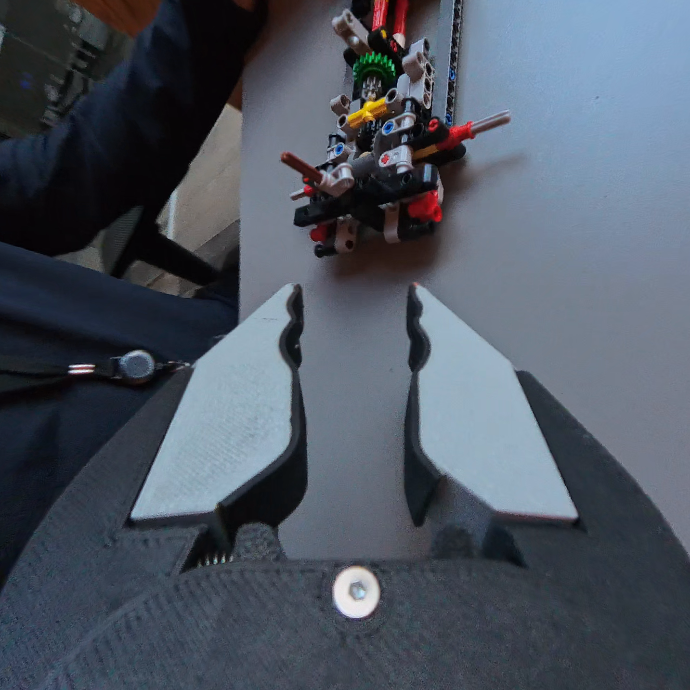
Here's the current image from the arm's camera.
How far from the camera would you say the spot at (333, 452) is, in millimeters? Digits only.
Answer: 206
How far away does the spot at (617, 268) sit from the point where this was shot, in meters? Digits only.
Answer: 0.130
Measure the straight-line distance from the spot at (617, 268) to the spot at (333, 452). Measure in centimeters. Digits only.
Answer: 14.9
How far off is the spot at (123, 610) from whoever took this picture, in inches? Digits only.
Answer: 2.0
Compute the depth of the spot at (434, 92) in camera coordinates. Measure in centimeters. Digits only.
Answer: 18.0
